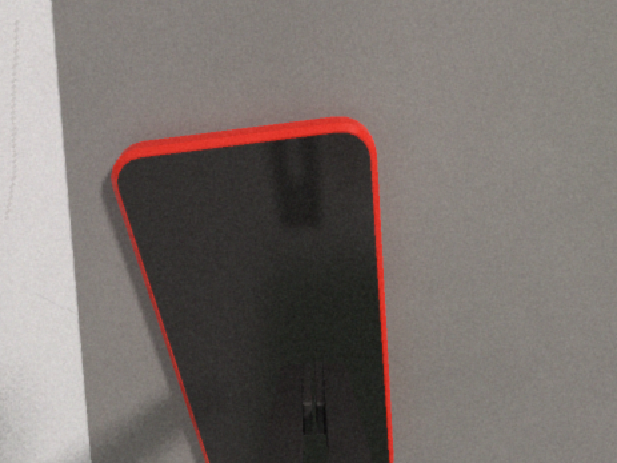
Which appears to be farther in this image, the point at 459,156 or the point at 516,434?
the point at 516,434

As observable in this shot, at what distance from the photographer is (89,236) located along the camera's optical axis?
164 mm

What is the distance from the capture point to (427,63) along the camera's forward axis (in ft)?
0.468

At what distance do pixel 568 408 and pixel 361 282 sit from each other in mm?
110

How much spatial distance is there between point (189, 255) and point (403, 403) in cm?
10.2

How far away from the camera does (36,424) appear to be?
8.03 inches

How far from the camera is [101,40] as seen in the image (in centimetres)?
13.6

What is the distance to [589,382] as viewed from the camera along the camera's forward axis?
0.675ft

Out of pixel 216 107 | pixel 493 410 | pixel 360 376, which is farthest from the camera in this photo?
pixel 493 410

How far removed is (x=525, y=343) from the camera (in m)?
0.194

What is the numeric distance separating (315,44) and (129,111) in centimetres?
5.1

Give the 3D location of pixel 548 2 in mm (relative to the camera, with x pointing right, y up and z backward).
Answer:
(59, 56, -136)

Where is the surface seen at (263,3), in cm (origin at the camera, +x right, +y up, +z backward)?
(-1.1, 5.5, -13.4)

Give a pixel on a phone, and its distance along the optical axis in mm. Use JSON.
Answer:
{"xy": [263, 276], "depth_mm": 164}

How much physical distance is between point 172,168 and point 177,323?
52 mm

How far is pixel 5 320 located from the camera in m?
0.179

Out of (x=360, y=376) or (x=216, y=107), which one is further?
(x=360, y=376)

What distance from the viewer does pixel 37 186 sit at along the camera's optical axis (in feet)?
0.511
